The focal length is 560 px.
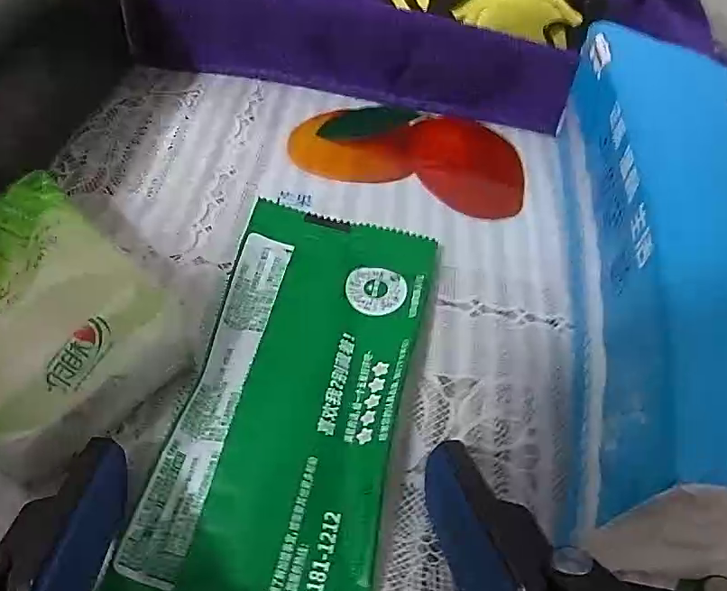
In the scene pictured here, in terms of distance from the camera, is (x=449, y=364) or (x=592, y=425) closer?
(x=592, y=425)

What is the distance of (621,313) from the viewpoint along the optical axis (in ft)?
0.38

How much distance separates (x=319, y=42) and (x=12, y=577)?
193 millimetres

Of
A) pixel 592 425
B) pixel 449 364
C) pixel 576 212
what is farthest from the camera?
pixel 576 212

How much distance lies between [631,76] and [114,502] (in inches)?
6.65

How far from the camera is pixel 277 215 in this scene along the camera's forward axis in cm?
16.6

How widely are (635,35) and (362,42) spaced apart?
0.10m

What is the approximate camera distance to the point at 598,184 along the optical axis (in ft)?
0.48

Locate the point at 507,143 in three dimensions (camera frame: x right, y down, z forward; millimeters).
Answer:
(56, -57, 202)

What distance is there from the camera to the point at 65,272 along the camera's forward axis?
0.12 meters

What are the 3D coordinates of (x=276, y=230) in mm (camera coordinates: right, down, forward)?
(-25, -19, 162)

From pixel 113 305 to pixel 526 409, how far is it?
103 mm

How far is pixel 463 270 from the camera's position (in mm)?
163

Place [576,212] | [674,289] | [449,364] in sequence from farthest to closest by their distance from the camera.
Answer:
1. [576,212]
2. [449,364]
3. [674,289]

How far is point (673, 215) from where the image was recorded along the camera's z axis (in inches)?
4.09

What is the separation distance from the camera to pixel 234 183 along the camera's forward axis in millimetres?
174

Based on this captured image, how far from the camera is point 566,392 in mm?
142

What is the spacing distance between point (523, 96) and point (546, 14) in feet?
0.13

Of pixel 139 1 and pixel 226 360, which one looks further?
pixel 139 1

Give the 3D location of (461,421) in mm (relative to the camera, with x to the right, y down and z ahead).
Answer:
(25, 31, 133)

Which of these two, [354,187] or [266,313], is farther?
[354,187]

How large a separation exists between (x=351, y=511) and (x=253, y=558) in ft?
0.07

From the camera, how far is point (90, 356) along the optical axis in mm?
104
